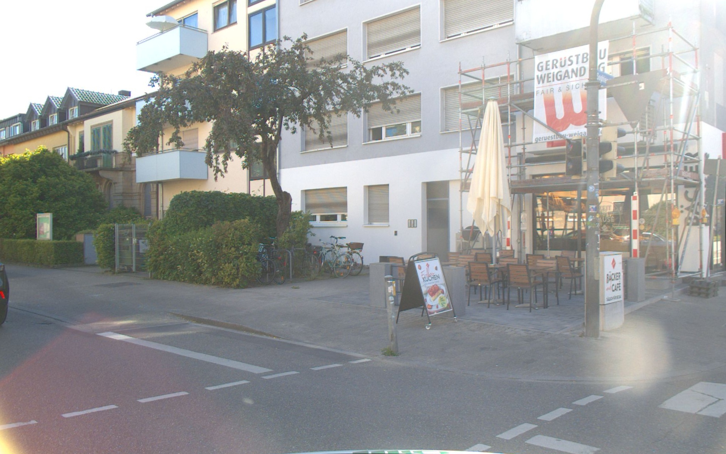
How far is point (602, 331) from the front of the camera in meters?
9.65

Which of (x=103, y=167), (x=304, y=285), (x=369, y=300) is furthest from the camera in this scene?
(x=103, y=167)

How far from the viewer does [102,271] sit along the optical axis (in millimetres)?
21811

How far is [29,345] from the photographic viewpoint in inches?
353

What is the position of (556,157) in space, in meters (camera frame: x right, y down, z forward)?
(5.18, -1.73, 16.84)

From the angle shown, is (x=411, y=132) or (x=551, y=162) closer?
(x=551, y=162)

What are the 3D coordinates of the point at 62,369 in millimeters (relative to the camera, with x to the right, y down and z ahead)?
(-3594, 1640, 7168)

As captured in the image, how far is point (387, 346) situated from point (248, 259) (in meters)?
7.55

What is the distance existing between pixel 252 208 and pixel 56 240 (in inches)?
558

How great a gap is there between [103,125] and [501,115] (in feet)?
88.8

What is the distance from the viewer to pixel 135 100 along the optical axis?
37.9m

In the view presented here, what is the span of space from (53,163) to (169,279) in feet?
50.4

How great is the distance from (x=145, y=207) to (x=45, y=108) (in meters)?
17.0

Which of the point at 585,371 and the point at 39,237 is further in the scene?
the point at 39,237

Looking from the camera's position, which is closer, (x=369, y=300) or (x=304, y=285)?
(x=369, y=300)

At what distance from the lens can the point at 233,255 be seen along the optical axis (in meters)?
15.4

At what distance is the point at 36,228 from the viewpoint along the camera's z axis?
27975 millimetres

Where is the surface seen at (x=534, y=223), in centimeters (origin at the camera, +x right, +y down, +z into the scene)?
(481, 0, 1780)

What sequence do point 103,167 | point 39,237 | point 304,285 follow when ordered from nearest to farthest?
point 304,285, point 39,237, point 103,167

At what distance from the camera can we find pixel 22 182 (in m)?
28.1

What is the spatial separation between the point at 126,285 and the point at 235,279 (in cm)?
324

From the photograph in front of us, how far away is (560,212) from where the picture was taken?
17880 mm

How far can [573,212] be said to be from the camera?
61.1ft
